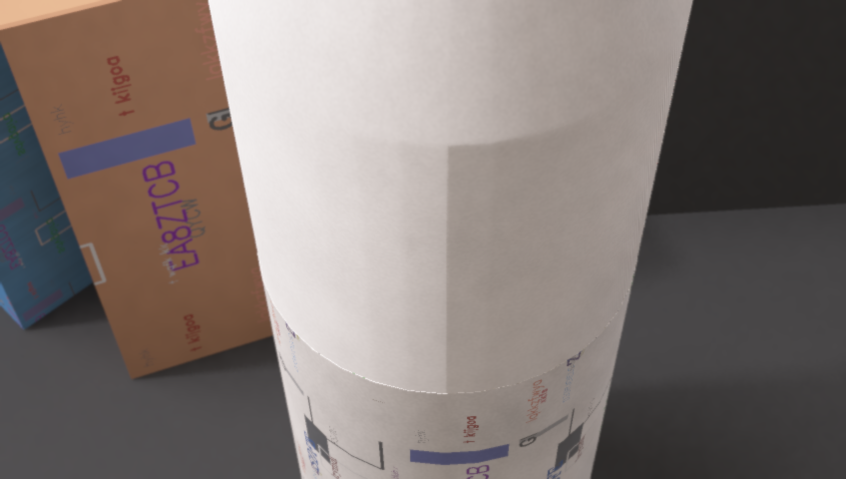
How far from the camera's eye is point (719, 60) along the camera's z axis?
0.415 meters

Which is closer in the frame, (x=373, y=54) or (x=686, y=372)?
(x=373, y=54)

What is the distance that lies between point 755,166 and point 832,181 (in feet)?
0.115

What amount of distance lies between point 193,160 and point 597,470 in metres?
0.172

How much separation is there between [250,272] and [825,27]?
212 mm

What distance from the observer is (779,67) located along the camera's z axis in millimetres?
420

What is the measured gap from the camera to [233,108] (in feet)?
0.729

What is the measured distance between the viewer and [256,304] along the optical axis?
1.407ft

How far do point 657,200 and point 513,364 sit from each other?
0.241m

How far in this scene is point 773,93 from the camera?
430mm

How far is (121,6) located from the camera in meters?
0.311

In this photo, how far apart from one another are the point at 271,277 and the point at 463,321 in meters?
0.048

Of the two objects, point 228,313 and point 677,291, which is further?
point 677,291

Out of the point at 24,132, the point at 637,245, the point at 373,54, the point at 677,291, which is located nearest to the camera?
the point at 373,54

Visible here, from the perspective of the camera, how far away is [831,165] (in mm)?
464

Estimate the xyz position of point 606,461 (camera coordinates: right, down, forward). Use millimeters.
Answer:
(63, 76, 414)

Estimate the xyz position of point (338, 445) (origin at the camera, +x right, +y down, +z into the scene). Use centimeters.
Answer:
(-2.0, 5.0, 28.9)

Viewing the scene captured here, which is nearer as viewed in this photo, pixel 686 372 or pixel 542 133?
pixel 542 133

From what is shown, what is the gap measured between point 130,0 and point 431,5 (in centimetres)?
15.1

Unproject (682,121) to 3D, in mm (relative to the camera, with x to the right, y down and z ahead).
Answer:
(95, -43, 438)

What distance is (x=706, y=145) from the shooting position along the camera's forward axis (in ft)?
1.475

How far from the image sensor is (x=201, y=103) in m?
0.346

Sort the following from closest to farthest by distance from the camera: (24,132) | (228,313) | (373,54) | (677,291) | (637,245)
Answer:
(373,54), (637,245), (24,132), (228,313), (677,291)
